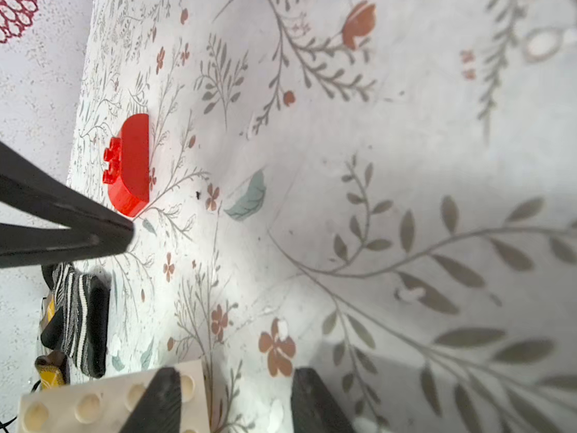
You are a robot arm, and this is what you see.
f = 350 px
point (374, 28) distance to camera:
96 mm.
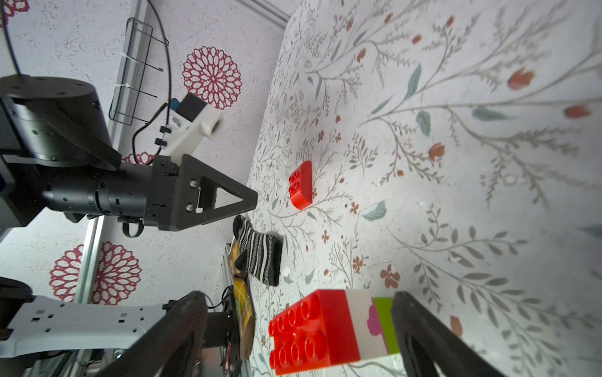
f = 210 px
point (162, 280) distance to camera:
728 mm.
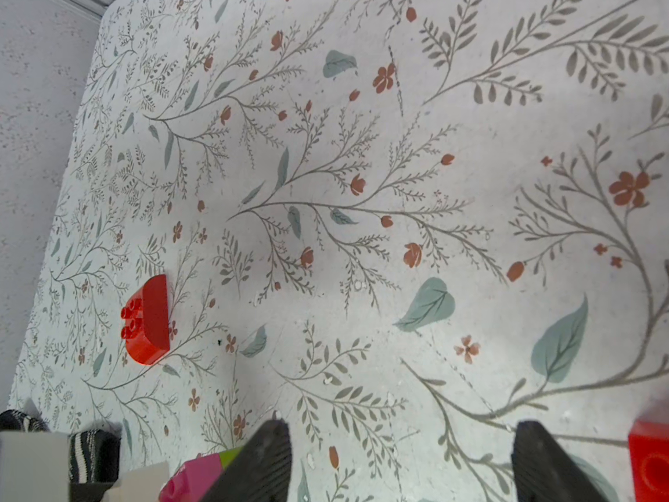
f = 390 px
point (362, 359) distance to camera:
206 mm.
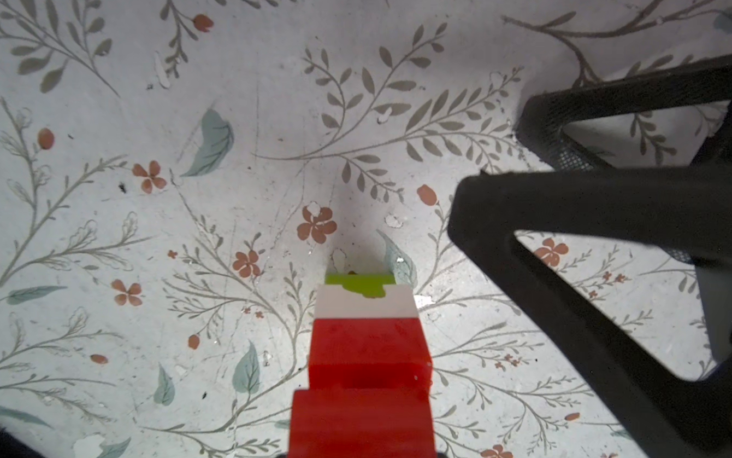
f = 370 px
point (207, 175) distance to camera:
141 mm.
